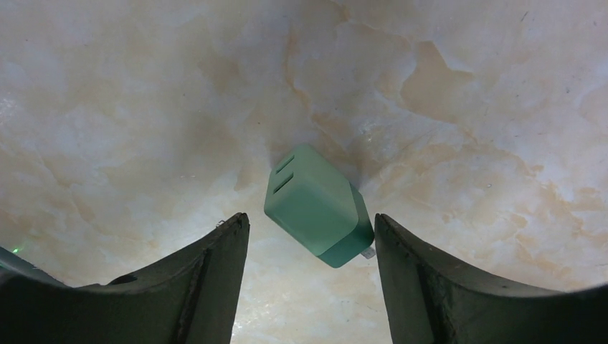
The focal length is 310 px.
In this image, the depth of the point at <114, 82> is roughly 134 mm.
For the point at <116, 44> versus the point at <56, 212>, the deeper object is the point at <56, 212>.
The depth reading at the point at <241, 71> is 134 mm.
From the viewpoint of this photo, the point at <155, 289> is 63 mm away.
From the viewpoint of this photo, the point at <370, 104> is 144 mm away.
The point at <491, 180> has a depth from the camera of 168 mm.
